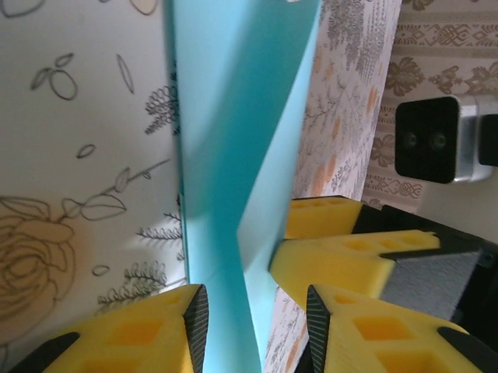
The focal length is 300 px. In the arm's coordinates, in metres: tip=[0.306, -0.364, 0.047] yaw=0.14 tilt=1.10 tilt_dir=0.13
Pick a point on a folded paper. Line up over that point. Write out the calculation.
Folded paper: at (233, 140)
Going straight down, the gripper lands at: (186, 270)
Error right in the picture ≈ 0.026 m
Error up in the picture ≈ 0.041 m
Picture right, in the arm's axes = (cos(yaw), sin(yaw)) = (cos(0.14), sin(0.14)) = (0.990, 0.140)
Picture up, in the arm's axes = (-sin(yaw), cos(yaw)) = (-0.140, 0.990)
Move = error right × picture right + error up × picture up = 0.026 × (0.990, 0.140) + 0.041 × (-0.140, 0.990) = (0.020, 0.044) m
Goal = tip + move = (0.306, -0.364) + (0.020, 0.044) = (0.326, -0.320) m
Length of the move = √(0.020² + 0.044²) = 0.048 m
Lined up to begin with (within 0.02 m)? 0.048 ≥ 0.02, so no
